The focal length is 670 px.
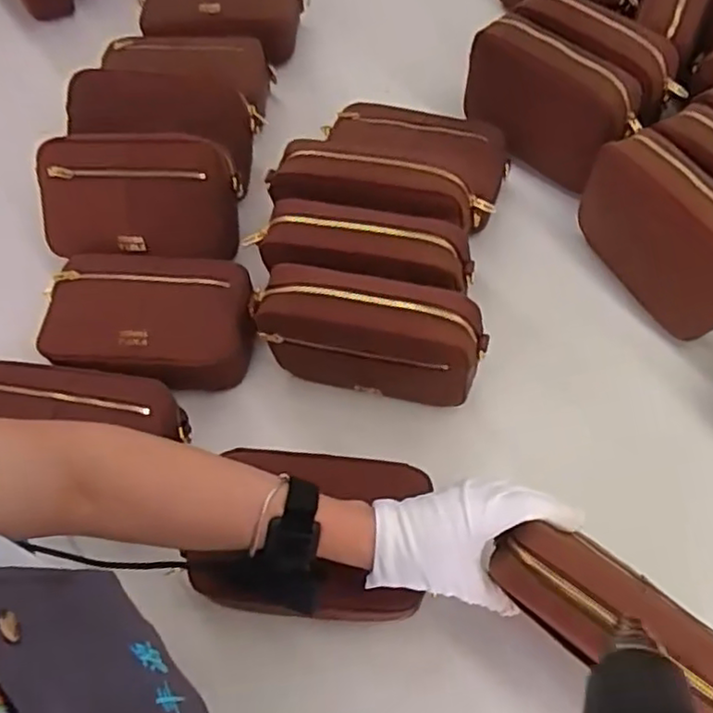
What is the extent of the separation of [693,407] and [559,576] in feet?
0.882

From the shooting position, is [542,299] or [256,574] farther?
[542,299]

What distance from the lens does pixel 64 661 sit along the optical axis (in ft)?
0.822

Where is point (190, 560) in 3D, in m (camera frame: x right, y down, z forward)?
(-0.125, 0.156, 0.505)

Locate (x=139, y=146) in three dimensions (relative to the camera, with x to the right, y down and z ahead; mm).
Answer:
(-208, -200, 684)

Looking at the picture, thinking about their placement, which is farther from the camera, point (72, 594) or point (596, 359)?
point (596, 359)

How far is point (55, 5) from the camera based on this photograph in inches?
37.34

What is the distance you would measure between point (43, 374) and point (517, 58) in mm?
568

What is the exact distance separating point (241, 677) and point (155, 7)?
77.6 cm

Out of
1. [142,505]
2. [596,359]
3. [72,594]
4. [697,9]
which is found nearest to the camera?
[72,594]

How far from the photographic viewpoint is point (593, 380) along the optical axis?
24.36 inches

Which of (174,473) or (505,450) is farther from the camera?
(505,450)

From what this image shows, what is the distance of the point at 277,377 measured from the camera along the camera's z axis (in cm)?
67.3

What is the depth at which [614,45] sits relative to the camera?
0.679 meters

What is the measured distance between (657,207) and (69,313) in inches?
22.14

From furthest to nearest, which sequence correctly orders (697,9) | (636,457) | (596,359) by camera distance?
1. (697,9)
2. (596,359)
3. (636,457)

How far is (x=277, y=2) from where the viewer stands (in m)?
0.869

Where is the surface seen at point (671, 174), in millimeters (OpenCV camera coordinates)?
(286, -163, 598)

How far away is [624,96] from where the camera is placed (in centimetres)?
67.6

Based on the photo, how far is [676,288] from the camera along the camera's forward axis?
637 millimetres

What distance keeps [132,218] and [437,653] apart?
0.513 m

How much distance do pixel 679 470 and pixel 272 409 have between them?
38.4 cm

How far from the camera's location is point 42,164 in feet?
2.287
